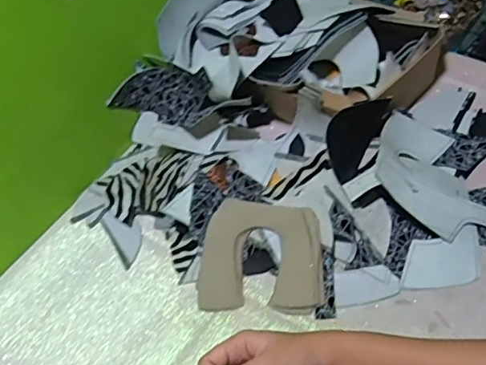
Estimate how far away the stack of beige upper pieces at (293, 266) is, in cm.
66.8
